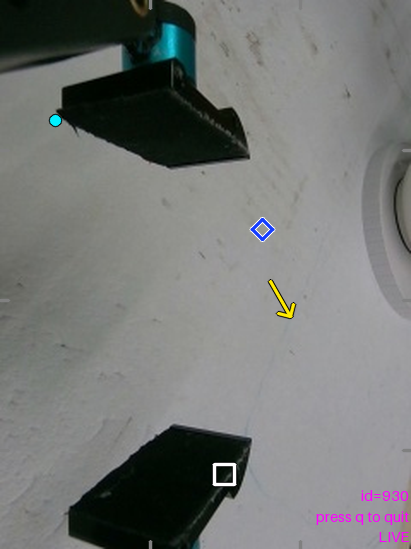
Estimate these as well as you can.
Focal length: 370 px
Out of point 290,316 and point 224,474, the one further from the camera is point 290,316.
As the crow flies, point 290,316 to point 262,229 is 57 mm.
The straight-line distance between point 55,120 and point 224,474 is 140 mm.
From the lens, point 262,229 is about 222 mm away.
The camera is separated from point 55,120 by 148 mm.
